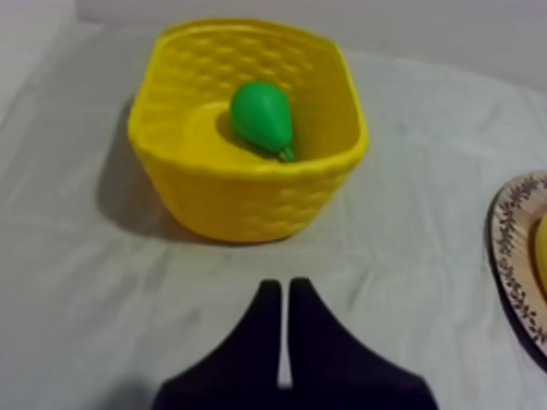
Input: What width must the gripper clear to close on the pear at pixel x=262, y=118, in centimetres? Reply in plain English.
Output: That'd be about 6 centimeters.
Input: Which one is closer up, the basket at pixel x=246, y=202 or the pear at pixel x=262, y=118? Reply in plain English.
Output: I'd say the basket.
